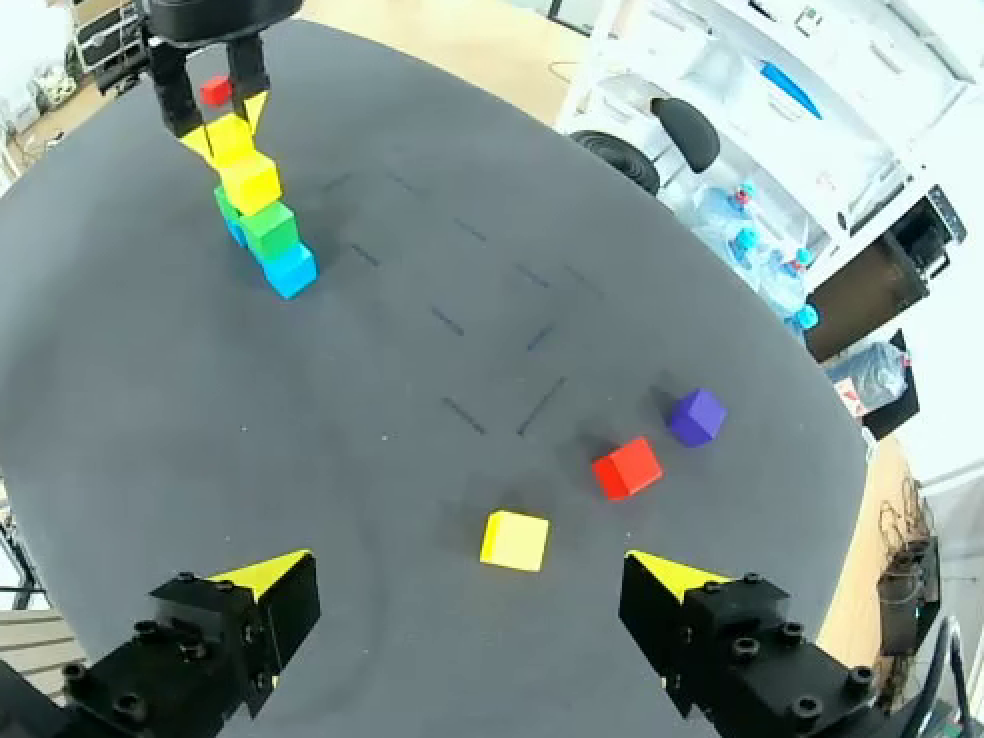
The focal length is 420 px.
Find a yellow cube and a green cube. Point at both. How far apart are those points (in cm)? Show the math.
Yellow cube: pixel (515, 543), depth ≈ 23.0 cm
Green cube: pixel (269, 229), depth ≈ 23.4 cm
Gap in the image plane ≈ 25.0 cm
Depth gap = 23.4 - 23.0 = 0.4 cm
Distance = √(gap in the image plane² + depth gap²) = √(25.0² + 0.4²) = 25.0 cm
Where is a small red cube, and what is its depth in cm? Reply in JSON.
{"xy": [217, 93], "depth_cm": 33.2}
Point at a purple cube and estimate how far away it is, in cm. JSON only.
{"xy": [697, 419], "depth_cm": 28.2}
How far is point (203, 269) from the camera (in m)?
0.279
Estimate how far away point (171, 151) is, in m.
0.315
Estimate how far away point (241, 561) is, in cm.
22.1
